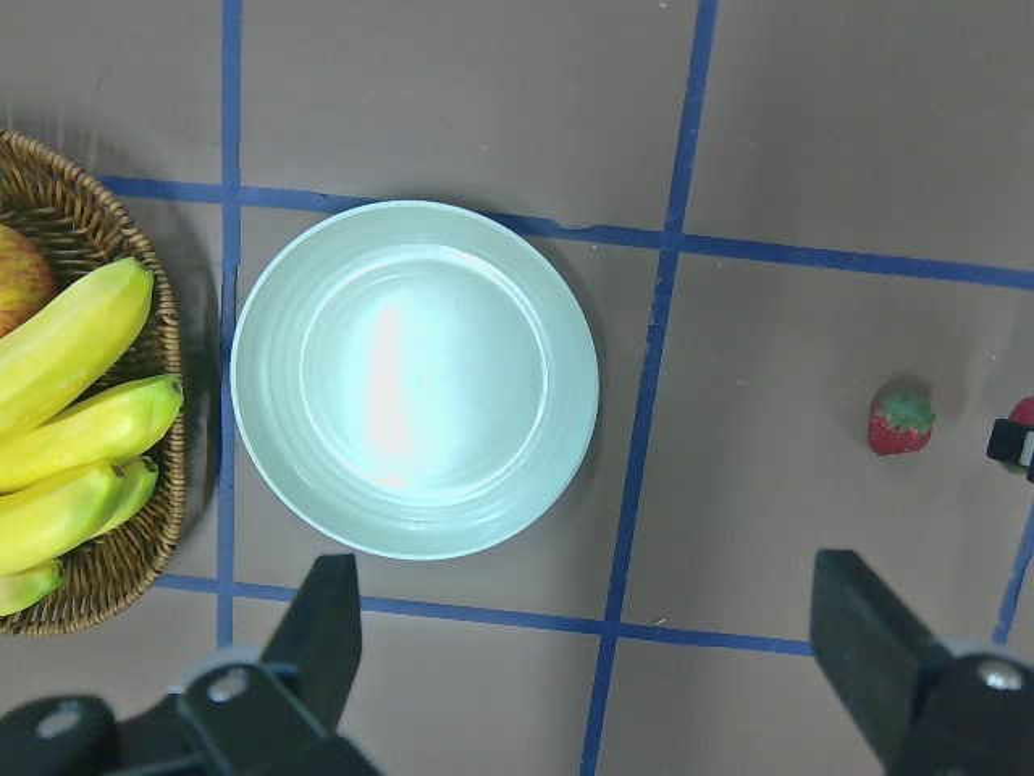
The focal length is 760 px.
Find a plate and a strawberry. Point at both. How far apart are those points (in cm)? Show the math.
Plate: pixel (414, 375), depth ≈ 42.2 cm
Strawberry: pixel (902, 416), depth ≈ 40.3 cm
Offset in the image plane ≈ 26.4 cm
Depth offset = 42.2 − 40.3 = 1.9 cm
Distance = √(offset in the image plane² + depth offset²) = √(26.4² + 1.9²) = 26.5 cm
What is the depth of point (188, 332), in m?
0.425
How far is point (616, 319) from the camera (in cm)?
41.9
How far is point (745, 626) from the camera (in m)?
0.467
